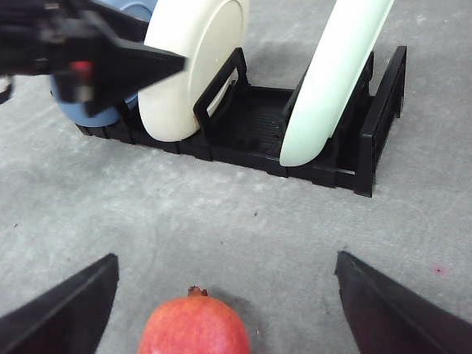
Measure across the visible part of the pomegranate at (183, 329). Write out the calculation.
True size ≈ 7.0 cm
Edge pixels: (143, 329), (245, 329)
Apparent size = 245 - 143 = 102 px
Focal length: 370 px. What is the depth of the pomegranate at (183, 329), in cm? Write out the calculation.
Distance from the camera = focal length · true size / apparent size = 370 · 7.0 / 102 = 25.4 cm
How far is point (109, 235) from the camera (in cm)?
39.9
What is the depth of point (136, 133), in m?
0.468
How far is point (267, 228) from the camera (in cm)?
34.8
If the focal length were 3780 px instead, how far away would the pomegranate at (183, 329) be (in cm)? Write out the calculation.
Distance from the camera = focal length · true size / apparent size = 3780 · 7.0 / 102 = 259.4 cm
